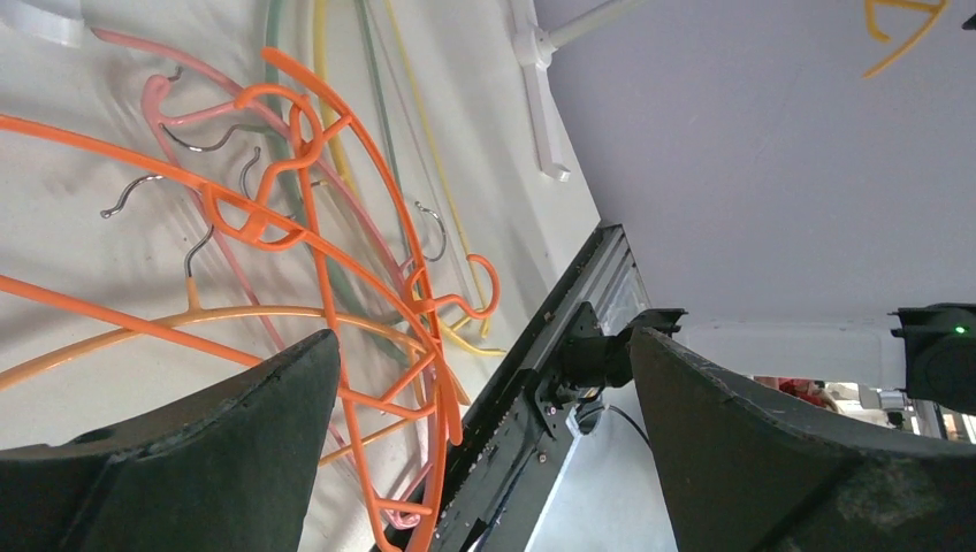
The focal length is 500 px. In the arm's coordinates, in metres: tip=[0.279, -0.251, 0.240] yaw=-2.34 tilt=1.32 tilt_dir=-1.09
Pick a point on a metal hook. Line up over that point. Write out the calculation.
Metal hook: pixel (151, 177)
Going straight down, the gripper lands at: (182, 380)
Gap right in the picture ≈ -0.038 m
Gap up in the picture ≈ 0.114 m
Picture right, in the arm's axes = (cos(yaw), sin(yaw)) = (cos(-2.34), sin(-2.34)) = (-0.696, -0.718)
Picture up, in the arm's axes = (-sin(yaw), cos(yaw)) = (0.718, -0.696)
Move = gap right × picture right + gap up × picture up = -0.038 × (-0.696, -0.718) + 0.114 × (0.718, -0.696) = (0.108, -0.052) m
Goal = tip + move = (0.279, -0.251) + (0.108, -0.052) = (0.387, -0.303) m
Distance to move = √(0.108² + (-0.052)²) = 0.120 m
Lined up already (within 0.02 m)? 0.120 ≥ 0.02, so no
